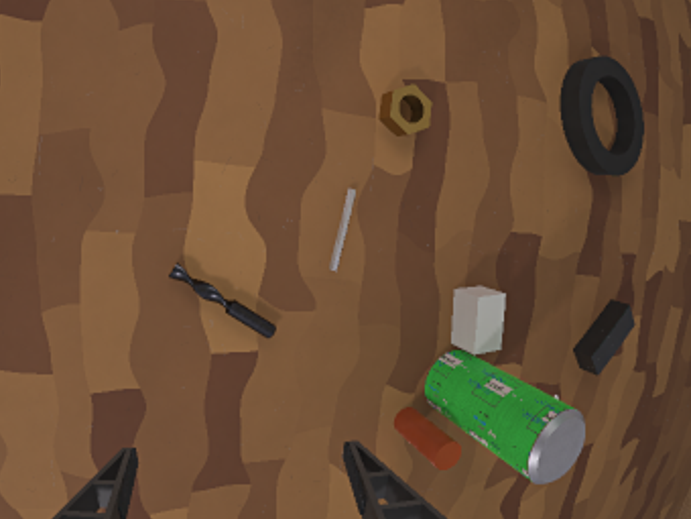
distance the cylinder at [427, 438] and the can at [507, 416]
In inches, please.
Looks like 2.7 in.

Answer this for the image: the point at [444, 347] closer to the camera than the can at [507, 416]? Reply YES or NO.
NO

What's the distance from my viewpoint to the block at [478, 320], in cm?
I'd estimate 35.6 cm.

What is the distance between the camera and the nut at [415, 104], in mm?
337 mm.

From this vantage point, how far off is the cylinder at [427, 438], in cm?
Approximately 33.6 cm.

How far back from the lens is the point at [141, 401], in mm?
About 294 mm.

